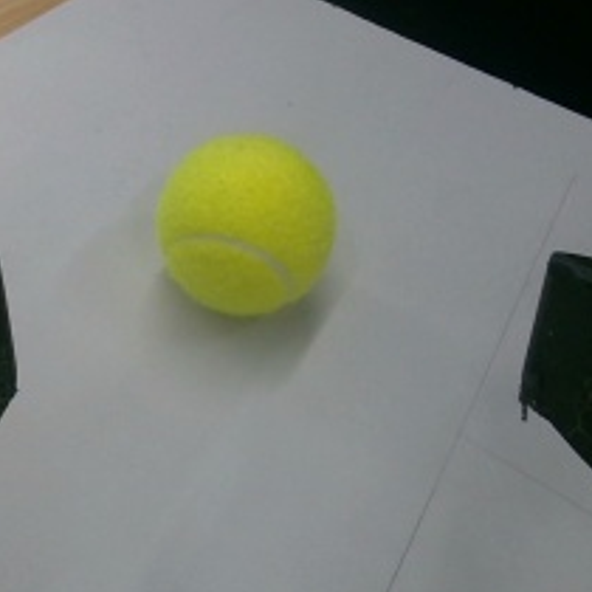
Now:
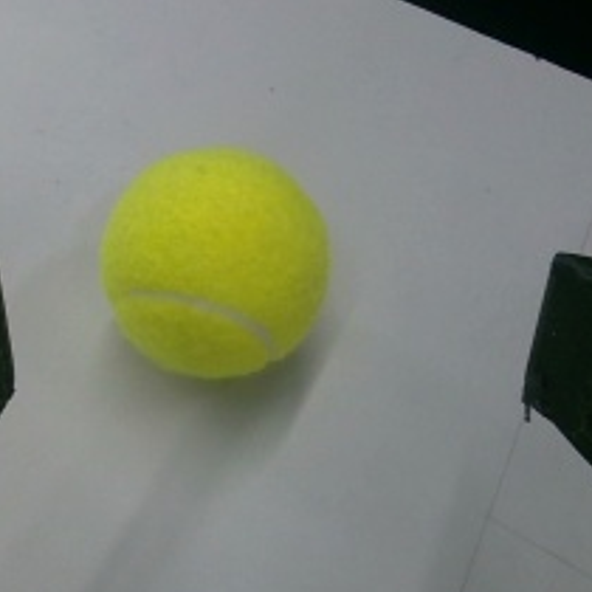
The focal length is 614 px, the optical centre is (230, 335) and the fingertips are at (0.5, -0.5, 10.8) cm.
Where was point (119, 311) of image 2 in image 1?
[171, 255]
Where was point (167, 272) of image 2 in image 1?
[213, 219]
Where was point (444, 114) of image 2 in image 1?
[434, 128]
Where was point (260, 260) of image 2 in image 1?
[283, 213]
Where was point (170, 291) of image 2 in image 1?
[215, 234]
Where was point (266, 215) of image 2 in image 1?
[288, 180]
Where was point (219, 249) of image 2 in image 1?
[253, 202]
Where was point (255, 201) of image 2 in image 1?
[280, 169]
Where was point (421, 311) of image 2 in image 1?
[411, 280]
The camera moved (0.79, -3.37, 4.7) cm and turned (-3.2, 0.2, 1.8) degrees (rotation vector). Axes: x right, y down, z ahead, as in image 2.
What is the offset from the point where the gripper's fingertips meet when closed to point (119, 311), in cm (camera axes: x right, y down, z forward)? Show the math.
Same point in image 1: (171, 255)
Lens distortion: small
Without the rotation = (171, 255) rotated by (3.2, -0.2, -1.8) degrees = (165, 222)
Disparity in y = 222 - 311 = -89 px
Pixels from centre = 222 - 335 = -113 px
Depth = (focal length * move down - pixels from centre * move ahead) / disparity = (614 * (-3.37) - (-113) * 4.7) / (-89) = (-2069.18 - (-531.1)) / (-89) = -1538.08 / (-89) = 17.3 cm
Right of the camera = (x - centre x) * depth / focal length = (119 - 230) * 17.3 / 614 = -3.1 cm
Down from the camera = (y - centre y) * depth / focal length = (311 - 335) * 17.3 / 614 = -0.7 cm
Offset = (right, down, depth) - fingertips = (-3.1, -0.7, 17.3) - (0.5, -0.5, 10.8) = (-3.6, -0.2, 6.5) cm
Between the fingers? no
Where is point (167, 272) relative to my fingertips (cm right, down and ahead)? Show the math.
Same point in image 1: (213, 219)
Lens distortion: small
Without the rotation = (213, 219) rotated by (3.2, -0.2, -1.8) degrees = (206, 184)
Disparity in y = 184 - 272 = -88 px
Pixels from centre = 184 - 335 = -151 px
Depth = (focal length * move down - pixels from centre * move ahead) / disparity = (614 * (-3.37) - (-151) * 4.7) / (-88) = (-2069.18 - (-709.7)) / (-88) = -1359.48 / (-88) = 15.4 cm
Right of the camera = (x - centre x) * depth / focal length = (167 - 230) * 15.4 / 614 = -1.6 cm
Down from the camera = (y - centre y) * depth / focal length = (272 - 335) * 15.4 / 614 = -1.6 cm
Offset = (right, down, depth) - fingertips = (-1.6, -1.6, 15.4) - (0.5, -0.5, 10.8) = (-2.1, -1.1, 4.6) cm
Between the fingers? no
